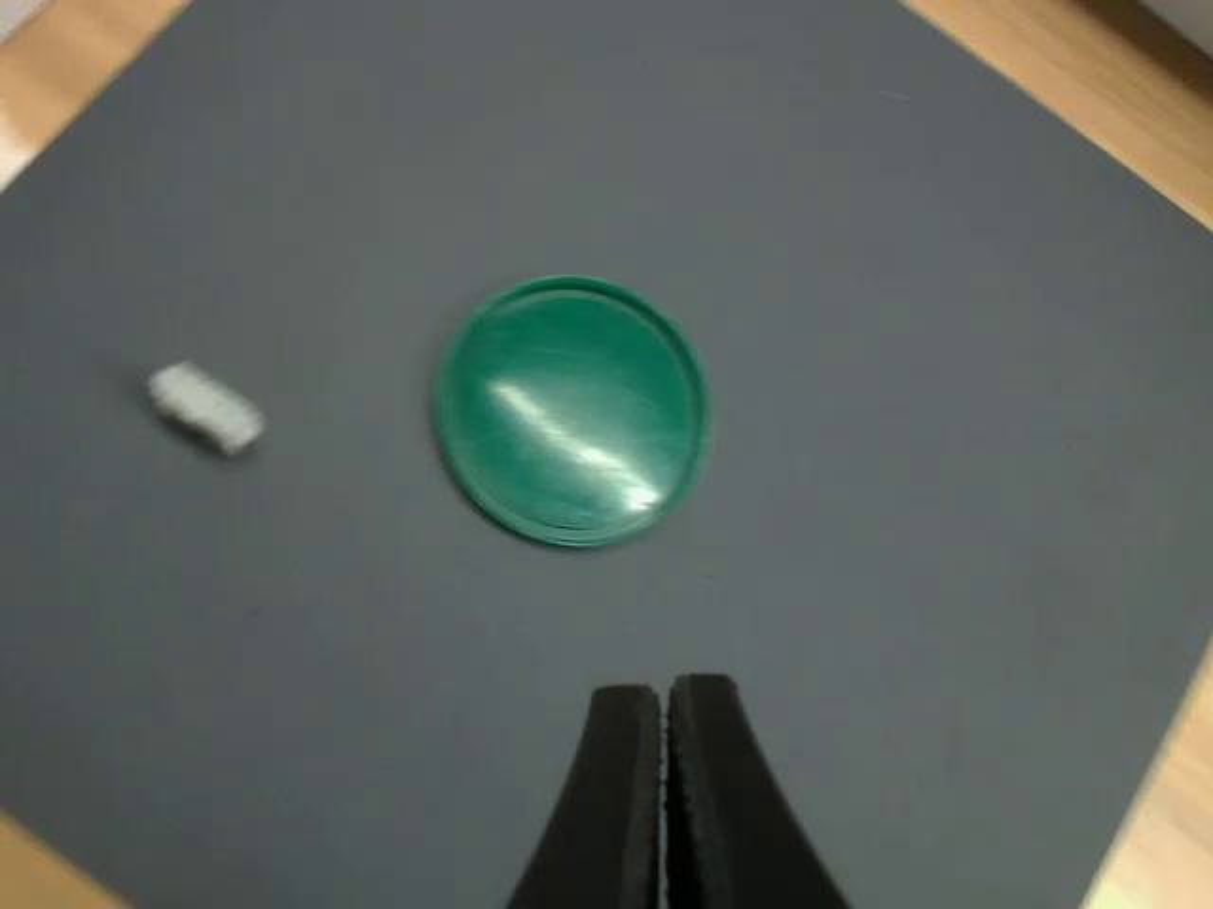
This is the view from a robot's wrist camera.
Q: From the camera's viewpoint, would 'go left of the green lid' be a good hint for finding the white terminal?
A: yes
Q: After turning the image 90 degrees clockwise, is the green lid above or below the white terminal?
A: below
